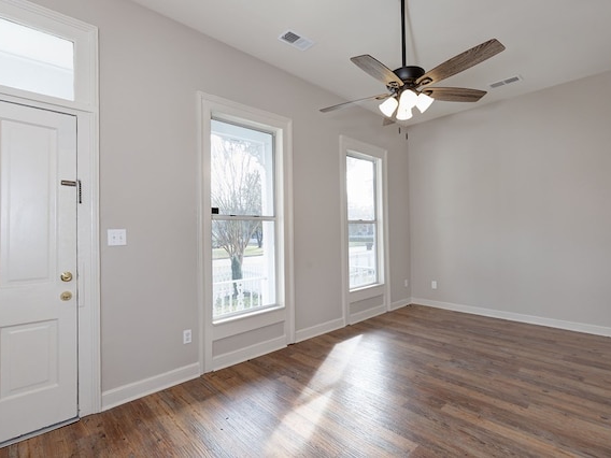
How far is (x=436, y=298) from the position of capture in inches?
209

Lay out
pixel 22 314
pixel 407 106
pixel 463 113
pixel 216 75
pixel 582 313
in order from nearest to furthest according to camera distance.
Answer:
pixel 22 314 < pixel 407 106 < pixel 216 75 < pixel 582 313 < pixel 463 113

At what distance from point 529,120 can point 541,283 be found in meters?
2.19

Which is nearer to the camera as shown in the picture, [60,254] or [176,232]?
[60,254]

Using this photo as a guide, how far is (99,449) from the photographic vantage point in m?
1.86

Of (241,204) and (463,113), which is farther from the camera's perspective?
(463,113)

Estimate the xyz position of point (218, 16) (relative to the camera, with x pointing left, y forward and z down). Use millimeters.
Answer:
(753, 2703, -1838)

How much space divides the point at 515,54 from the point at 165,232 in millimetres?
3927

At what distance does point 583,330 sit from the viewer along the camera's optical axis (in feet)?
13.2

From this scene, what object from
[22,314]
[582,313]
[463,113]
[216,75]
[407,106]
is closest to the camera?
[22,314]

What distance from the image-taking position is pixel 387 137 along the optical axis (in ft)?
17.0

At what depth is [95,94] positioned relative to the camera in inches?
89.3

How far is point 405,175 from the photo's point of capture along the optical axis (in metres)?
5.55

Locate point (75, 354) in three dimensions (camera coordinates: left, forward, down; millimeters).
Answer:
(1625, 2172, 884)

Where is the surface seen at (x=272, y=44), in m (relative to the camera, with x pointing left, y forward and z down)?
(0.33, 3.12, -1.83)

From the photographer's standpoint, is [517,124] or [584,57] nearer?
[584,57]

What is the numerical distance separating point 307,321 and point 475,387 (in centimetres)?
183

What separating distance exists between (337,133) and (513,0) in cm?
217

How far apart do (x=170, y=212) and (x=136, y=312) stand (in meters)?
0.85

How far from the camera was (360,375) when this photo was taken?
9.41 ft

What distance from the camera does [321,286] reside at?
4.01 m

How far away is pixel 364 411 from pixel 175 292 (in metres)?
1.77

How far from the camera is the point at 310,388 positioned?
2620mm
